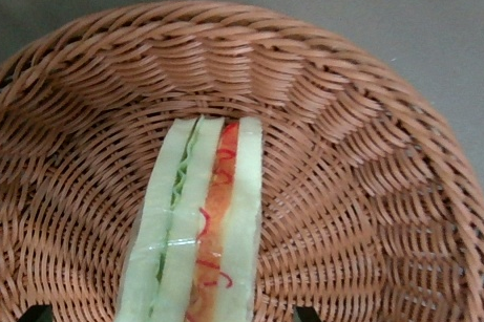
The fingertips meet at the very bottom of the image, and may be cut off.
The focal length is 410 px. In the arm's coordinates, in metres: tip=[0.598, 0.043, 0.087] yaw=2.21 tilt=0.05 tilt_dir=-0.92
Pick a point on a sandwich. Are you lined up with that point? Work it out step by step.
Sandwich: at (193, 272)
Spot straight below the gripper: (176, 311)
Gap right in the picture ≈ 0.007 m
Gap up in the picture ≈ 0.018 m
Picture right, in the arm's axes = (cos(yaw), sin(yaw)) = (cos(2.21), sin(2.21)) = (-0.597, 0.803)
Picture up, in the arm's axes = (-sin(yaw), cos(yaw)) = (-0.803, -0.597)
Move = gap right * picture right + gap up * picture up = 0.007 * (-0.597, 0.803) + 0.018 * (-0.803, -0.597) = (-0.019, -0.005) m
Goal = tip + move = (0.598, 0.043) + (-0.019, -0.005) = (0.579, 0.038) m
Distance to move = sqrt((-0.019)^2 + (-0.005)^2) = 0.01965 m
Lined up (within 0.02 m)? 0.01965 < 0.02, so yes
